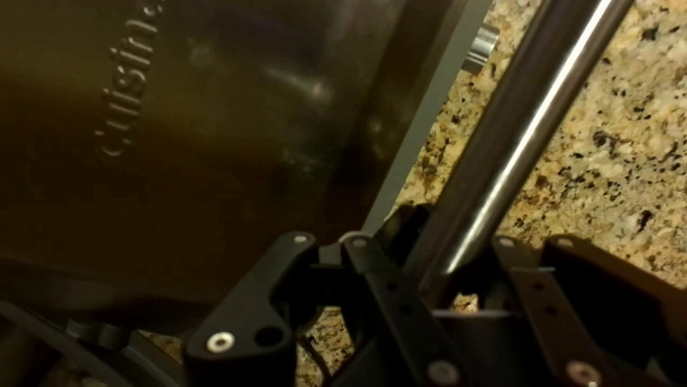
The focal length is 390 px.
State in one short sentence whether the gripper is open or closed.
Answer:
The gripper is partly open, with its fingers apart.
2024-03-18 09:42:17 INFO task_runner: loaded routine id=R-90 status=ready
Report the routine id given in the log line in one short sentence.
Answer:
The routine id is R-90.
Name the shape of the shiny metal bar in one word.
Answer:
Cylindrical
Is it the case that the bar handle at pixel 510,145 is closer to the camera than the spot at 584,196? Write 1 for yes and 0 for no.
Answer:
1
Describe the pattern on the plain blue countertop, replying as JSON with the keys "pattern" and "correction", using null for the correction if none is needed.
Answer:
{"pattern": "speckled", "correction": "The countertop is not plain blue; it is beige with dark specks."}
